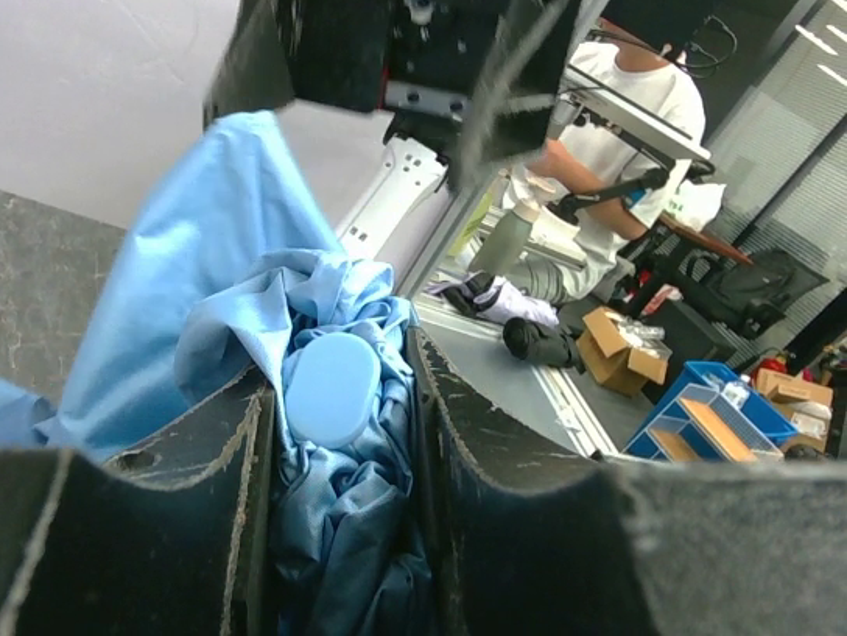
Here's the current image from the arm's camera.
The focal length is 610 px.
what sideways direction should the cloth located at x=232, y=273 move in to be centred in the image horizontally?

right

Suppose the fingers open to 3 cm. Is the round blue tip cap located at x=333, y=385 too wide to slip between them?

nope

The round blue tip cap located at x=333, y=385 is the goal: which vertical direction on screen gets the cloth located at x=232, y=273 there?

down

